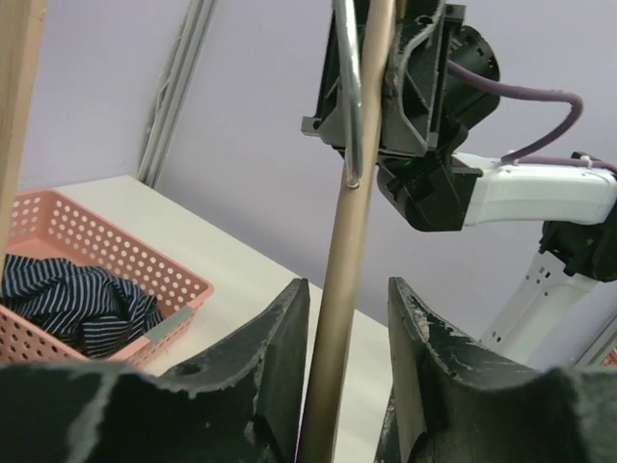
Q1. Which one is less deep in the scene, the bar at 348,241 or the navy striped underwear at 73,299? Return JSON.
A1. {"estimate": "bar"}

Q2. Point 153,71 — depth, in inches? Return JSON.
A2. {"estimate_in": 35.1}

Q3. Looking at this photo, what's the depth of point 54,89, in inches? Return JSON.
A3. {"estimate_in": 28.4}

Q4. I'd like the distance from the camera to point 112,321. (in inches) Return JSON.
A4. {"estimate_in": 19.5}

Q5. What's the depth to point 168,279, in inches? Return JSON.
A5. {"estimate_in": 24.1}

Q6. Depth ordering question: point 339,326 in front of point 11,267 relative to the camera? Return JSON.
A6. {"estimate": true}

